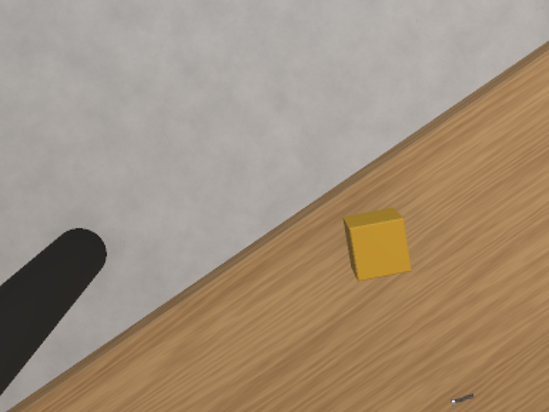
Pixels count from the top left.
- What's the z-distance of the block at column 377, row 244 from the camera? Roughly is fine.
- 0.42 meters
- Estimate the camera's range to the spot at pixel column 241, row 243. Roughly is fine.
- 1.24 meters
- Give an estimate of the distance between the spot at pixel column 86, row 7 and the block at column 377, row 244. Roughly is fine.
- 0.89 meters
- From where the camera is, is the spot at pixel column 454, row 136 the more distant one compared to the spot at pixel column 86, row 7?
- no
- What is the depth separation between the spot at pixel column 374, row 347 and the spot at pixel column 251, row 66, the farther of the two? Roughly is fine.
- 0.71 meters
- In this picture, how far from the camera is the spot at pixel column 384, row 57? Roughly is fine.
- 1.18 meters
